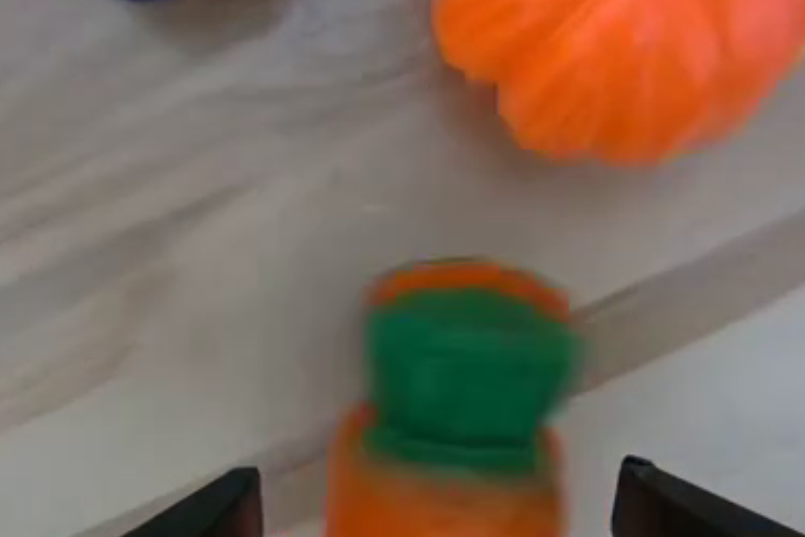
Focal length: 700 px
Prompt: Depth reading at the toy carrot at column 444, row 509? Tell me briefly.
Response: Close to 4.1 inches.

